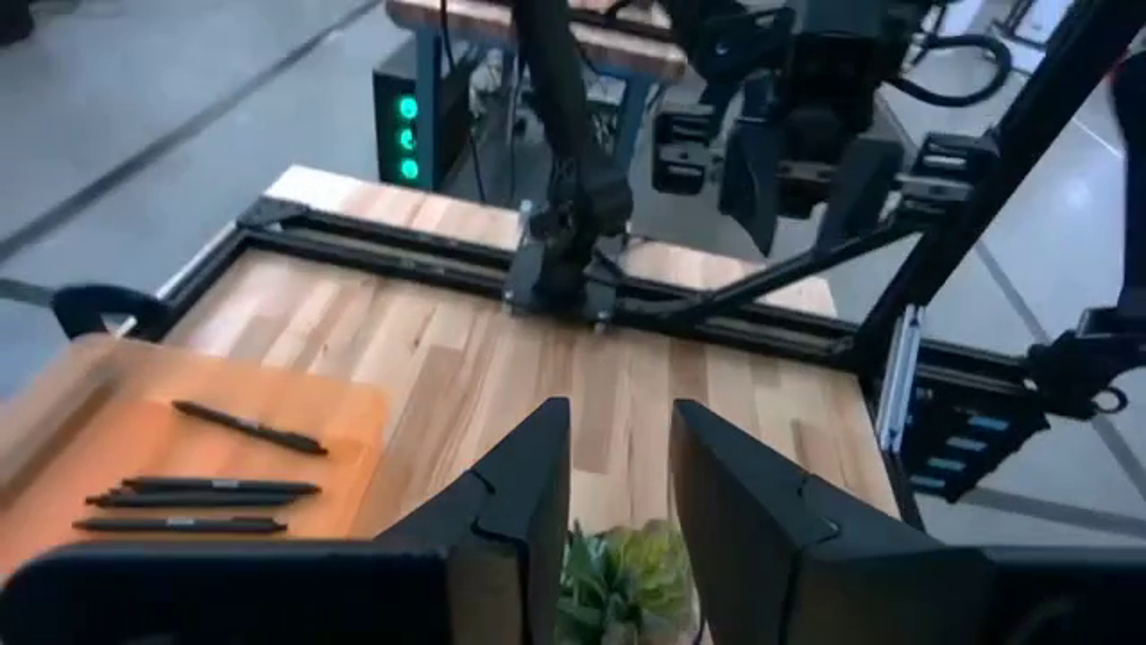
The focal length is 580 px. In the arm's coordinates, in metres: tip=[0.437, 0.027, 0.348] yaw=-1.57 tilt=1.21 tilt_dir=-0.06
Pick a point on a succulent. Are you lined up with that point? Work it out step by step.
Succulent: pixel (627, 579)
Spot straight below the gripper: below the image
Gap right in the image ≈ 0.059 m
Gap up in the image ≈ 0.096 m
Image right, in the arm's axes = (cos(yaw), sin(yaw)) = (cos(-1.57), sin(-1.57)) = (0.001, -1.000)
Image up, in the arm's axes = (-sin(yaw), cos(yaw)) = (1.000, 0.001)
Move = gap right × image right + gap up × image up = 0.059 × (0.001, -1.000) + 0.096 × (1.000, 0.001) = (0.096, -0.059) m
Target = tip + move = (0.437, 0.027) + (0.096, -0.059) = (0.533, -0.032) m
Distance to move = √(0.096² + (-0.059)²) = 0.113 m
Lined up (within 0.02 m)? 0.113 ≥ 0.02, so no
